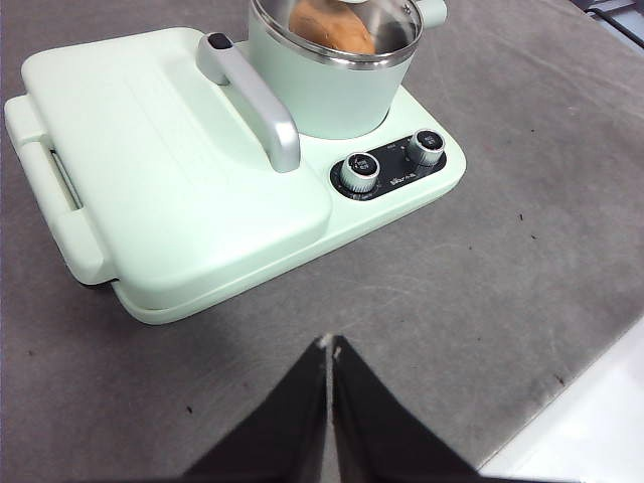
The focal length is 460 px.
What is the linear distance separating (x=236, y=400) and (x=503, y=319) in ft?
0.840

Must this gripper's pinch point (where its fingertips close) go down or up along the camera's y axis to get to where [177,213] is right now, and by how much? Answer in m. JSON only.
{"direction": "up", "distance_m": 0.049}

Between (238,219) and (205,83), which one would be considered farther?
(205,83)

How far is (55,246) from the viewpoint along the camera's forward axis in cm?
38.3

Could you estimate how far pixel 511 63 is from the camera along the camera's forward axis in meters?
0.696

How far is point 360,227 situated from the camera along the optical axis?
15.62 inches

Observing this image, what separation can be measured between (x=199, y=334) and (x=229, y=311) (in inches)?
1.21

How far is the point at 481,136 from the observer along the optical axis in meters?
0.584

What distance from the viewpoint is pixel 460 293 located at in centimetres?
44.2

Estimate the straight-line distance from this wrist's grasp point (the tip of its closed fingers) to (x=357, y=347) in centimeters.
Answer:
27.4

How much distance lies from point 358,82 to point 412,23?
89 millimetres

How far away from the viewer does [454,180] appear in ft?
1.477

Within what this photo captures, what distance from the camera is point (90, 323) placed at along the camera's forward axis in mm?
354

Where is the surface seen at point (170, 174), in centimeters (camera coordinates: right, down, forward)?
(-11.7, -5.0, 33.8)

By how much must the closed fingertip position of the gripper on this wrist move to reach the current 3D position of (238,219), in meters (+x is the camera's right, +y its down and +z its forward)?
(-0.066, -0.046, 0.206)

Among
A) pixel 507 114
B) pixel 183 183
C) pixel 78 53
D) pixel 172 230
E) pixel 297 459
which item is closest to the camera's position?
pixel 297 459

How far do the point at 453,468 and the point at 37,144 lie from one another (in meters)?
0.380

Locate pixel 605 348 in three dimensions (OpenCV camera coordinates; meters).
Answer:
(0.265, 0.103, 0.442)

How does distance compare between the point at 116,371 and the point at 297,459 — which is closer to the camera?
the point at 297,459

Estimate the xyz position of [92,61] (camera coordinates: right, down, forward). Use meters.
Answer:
(-0.199, -0.151, 0.385)

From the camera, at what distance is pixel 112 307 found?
0.365 m

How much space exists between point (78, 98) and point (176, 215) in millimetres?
136

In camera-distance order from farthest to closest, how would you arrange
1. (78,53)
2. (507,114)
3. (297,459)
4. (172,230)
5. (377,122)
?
(507,114) > (377,122) > (78,53) > (172,230) > (297,459)

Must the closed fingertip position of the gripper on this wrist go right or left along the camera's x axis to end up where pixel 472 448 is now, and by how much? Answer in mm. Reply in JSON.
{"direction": "right", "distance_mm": 112}

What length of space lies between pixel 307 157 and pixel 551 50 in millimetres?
549

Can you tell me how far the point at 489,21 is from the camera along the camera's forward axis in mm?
754
